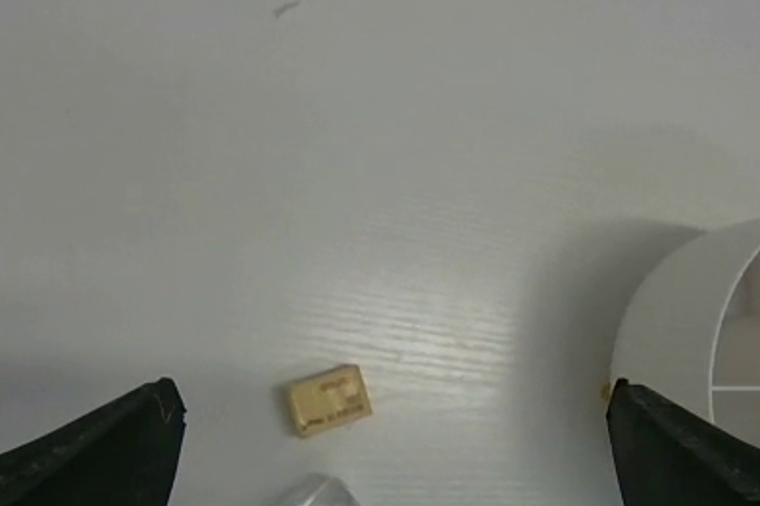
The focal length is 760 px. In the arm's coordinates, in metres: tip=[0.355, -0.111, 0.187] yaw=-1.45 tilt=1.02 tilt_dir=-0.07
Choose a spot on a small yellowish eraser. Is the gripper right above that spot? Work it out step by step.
Small yellowish eraser: at (328, 401)
Spot straight below the gripper: (288, 398)
Error right in the image ≈ 0.016 m
Error up in the image ≈ -0.001 m
Image right, in the arm's axes = (cos(yaw), sin(yaw)) = (cos(-1.45), sin(-1.45)) = (0.121, -0.993)
Image up, in the arm's axes = (-sin(yaw), cos(yaw)) = (0.993, 0.121)
Move = error right × image right + error up × image up = 0.016 × (0.121, -0.993) + (-0.001) × (0.993, 0.121) = (0.001, -0.016) m
New position = tip + move = (0.355, -0.111) + (0.001, -0.016) = (0.356, -0.127) m
Length of the move = √(0.001² + (-0.016)²) = 0.016 m
Lined up (within 0.02 m)? 0.016 < 0.02, so yes
